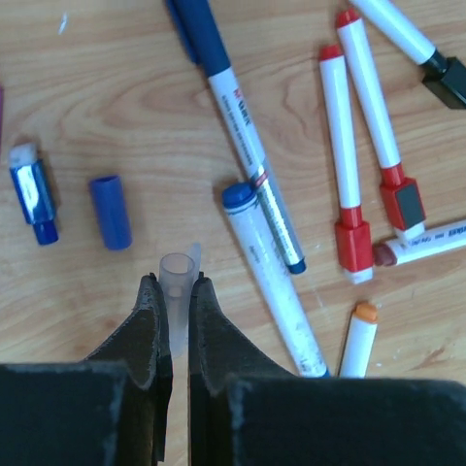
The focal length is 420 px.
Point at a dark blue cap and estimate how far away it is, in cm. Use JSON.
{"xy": [239, 194], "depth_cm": 17.7}
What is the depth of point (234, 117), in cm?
17.0
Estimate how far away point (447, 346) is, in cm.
25.2
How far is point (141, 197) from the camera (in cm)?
18.3
